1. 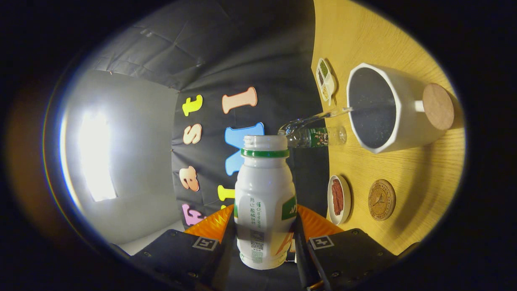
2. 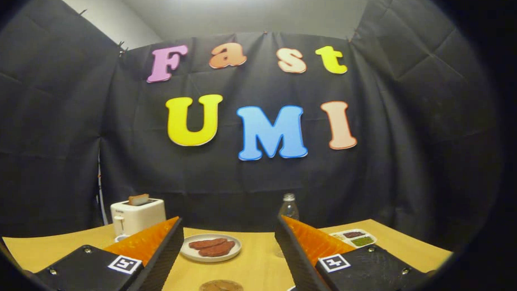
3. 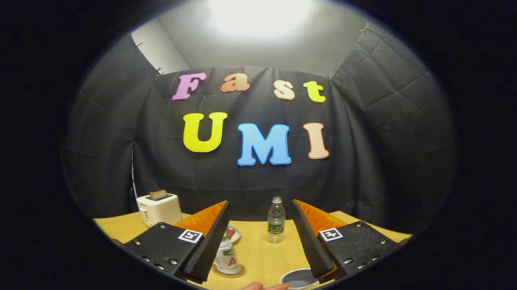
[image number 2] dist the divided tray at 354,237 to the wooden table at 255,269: 334 mm
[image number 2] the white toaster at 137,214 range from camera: 407 mm
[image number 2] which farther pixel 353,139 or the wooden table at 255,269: pixel 353,139
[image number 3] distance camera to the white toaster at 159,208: 321 mm
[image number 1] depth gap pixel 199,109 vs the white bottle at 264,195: 1009 mm
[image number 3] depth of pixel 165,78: 814 mm
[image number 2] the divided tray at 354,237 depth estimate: 456 mm
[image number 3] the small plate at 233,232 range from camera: 418 mm
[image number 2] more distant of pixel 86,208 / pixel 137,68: pixel 137,68
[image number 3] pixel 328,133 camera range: 893 mm
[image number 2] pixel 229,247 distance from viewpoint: 444 mm
